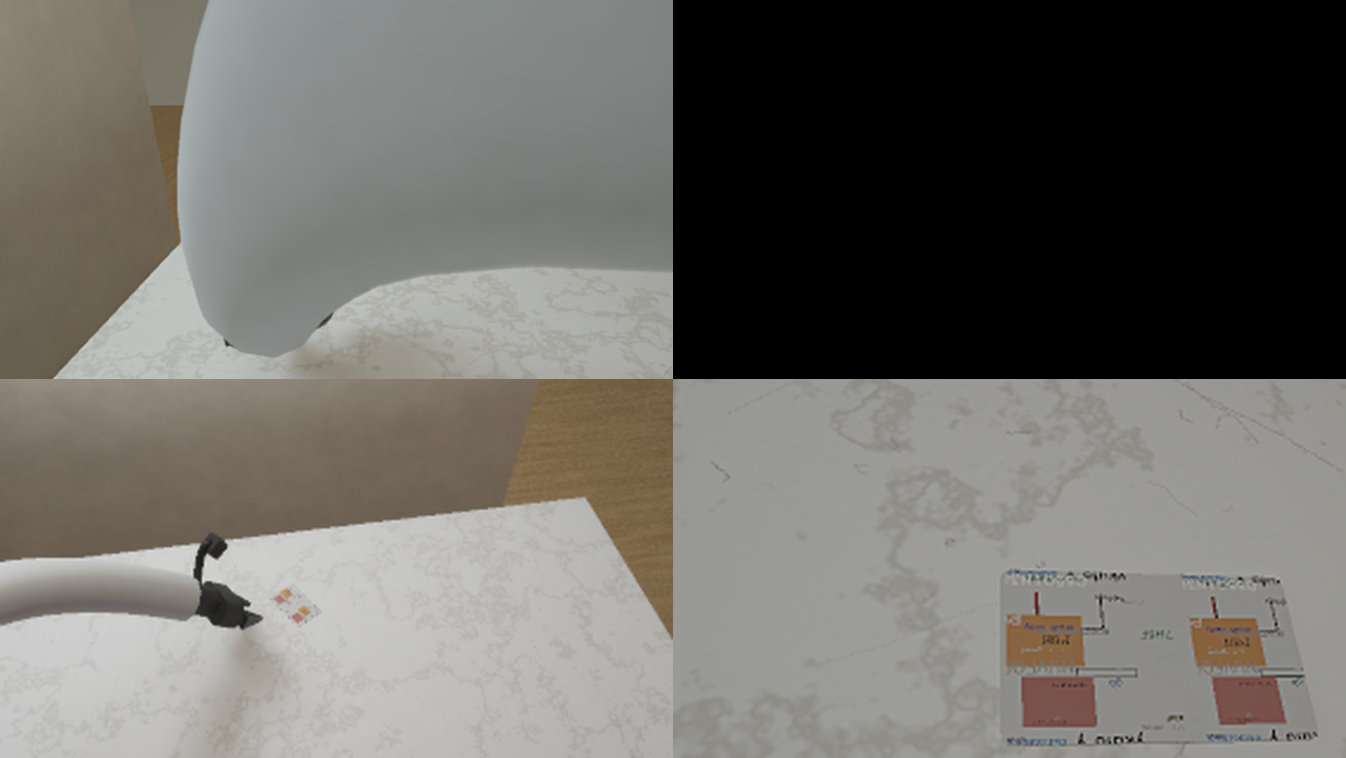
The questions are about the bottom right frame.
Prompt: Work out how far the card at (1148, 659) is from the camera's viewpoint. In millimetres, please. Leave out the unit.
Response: 204

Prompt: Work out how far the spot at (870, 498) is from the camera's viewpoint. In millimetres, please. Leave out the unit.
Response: 234

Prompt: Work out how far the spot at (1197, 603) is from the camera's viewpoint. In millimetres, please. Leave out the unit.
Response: 216

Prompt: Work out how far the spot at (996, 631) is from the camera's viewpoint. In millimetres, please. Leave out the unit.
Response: 209

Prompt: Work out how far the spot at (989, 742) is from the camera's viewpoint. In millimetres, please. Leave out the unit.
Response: 190

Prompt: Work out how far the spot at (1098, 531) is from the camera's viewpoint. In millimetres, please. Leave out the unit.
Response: 231

